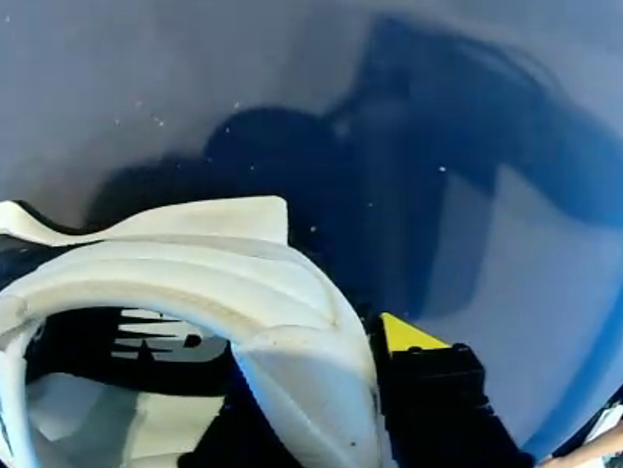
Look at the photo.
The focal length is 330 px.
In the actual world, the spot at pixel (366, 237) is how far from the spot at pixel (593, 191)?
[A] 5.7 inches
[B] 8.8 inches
[B] 8.8 inches
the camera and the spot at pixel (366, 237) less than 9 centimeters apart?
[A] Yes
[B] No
[B] No
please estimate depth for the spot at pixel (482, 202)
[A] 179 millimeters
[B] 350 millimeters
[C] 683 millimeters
[A] 179 millimeters
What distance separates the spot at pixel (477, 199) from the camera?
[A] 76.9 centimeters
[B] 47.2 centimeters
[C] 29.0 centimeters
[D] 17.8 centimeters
[D] 17.8 centimeters
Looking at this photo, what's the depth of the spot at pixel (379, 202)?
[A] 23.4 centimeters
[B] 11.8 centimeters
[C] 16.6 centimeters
[C] 16.6 centimeters
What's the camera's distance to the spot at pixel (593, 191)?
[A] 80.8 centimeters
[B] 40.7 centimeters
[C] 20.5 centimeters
[C] 20.5 centimeters
